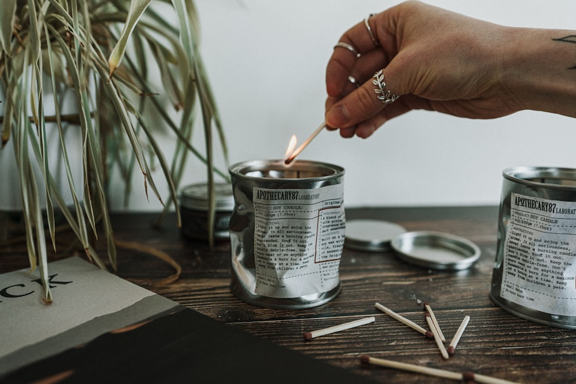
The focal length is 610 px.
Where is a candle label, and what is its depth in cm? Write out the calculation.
Position in the image: (297, 240)
Opposite edges: (287, 297), (307, 189)
Apparent size = √((307 − 287)² + (297 − 189)²) = 110 px
Actual size ≈ 6.9 cm
Depth = focal length × actual size / apparent size = 610 × 6.9 / 110 = 38.3 cm
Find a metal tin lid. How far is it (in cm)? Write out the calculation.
Position in the image: (435, 250)
Opposite edges: (390, 243), (479, 256)
Apparent size = √((479 − 390)² + (256 − 243)²) = 90 px
Actual size ≈ 7.5 cm
Depth = focal length × actual size / apparent size = 610 × 7.5 / 90 = 50.8 cm
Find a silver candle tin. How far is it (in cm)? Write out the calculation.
Position in the image: (286, 232)
Opposite edges: (283, 161), (285, 307)
Apparent size = √((285 − 283)² + (307 − 161)²) = 146 px
Actual size ≈ 9.2 cm
Depth = focal length × actual size / apparent size = 610 × 9.2 / 146 = 38.4 cm
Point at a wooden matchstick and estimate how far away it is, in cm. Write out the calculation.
Position in the image: (338, 327)
Opposite edges: (304, 337), (375, 318)
Apparent size = √((375 − 304)² + (337 − 318)²) = 73 px
Actual size ≈ 4.4 cm
Depth = focal length × actual size / apparent size = 610 × 4.4 / 73 = 36.8 cm
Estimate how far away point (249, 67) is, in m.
0.59
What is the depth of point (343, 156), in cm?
62.1
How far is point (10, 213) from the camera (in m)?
0.46
